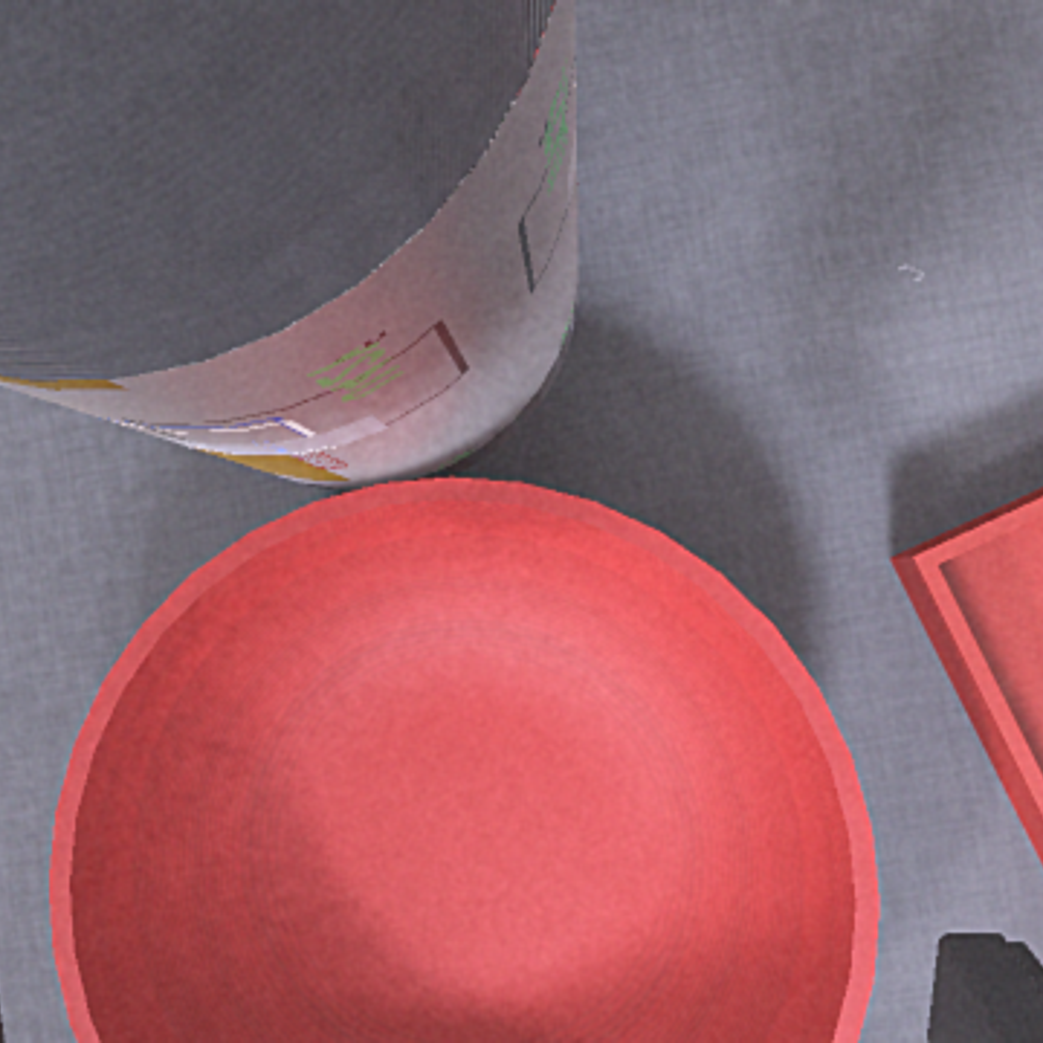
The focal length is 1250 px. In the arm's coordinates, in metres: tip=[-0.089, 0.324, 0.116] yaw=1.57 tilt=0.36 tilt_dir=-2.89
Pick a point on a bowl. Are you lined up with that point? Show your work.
Bowl: at (462, 795)
Going straight down, the gripper lands at: (507, 846)
Error right in the image: about -0.007 m
Error up in the image: about 0.008 m
Image right, in the arm's axes = (cos(yaw), sin(yaw)) = (cos(1.57), sin(1.57)) = (0.001, 1.000)
Image up, in the arm's axes = (-sin(yaw), cos(yaw)) = (-1.000, 0.001)
Move = error right * image right + error up * image up = -0.007 * (0.001, 1.000) + 0.008 * (-1.000, 0.001) = (-0.008, -0.007) m
Goal = tip + move = (-0.089, 0.324) + (-0.008, -0.007) = (-0.097, 0.317) m
Distance to move = sqrt((-0.008)^2 + (-0.007)^2) = 0.011 m
Lined up (within 0.02 m)? 0.011 < 0.02, so yes
